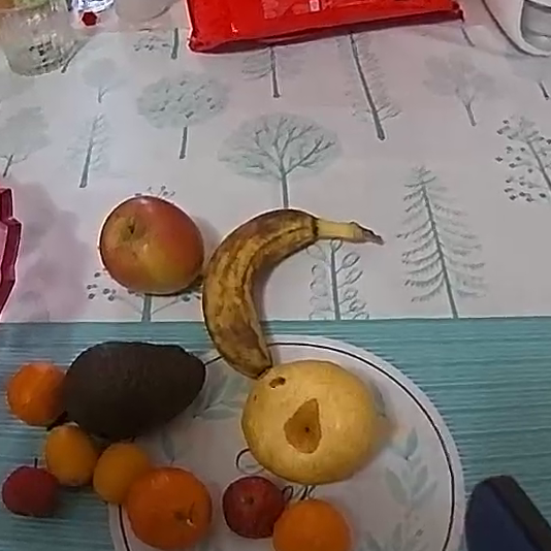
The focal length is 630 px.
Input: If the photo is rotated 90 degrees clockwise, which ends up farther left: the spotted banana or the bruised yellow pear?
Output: The bruised yellow pear
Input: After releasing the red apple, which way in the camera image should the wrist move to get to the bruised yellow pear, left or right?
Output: Right
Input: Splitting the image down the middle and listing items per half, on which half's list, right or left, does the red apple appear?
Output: Left
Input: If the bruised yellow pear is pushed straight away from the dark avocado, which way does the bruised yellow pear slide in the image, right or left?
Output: Right
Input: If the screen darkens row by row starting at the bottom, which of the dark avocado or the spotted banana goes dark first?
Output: The dark avocado
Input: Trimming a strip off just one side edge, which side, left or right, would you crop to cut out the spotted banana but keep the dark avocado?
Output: Right
